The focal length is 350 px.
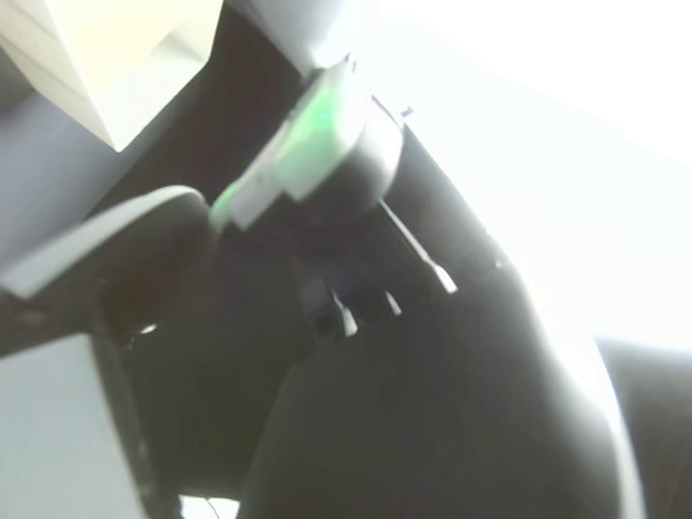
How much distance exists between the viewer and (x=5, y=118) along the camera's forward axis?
10.05 inches
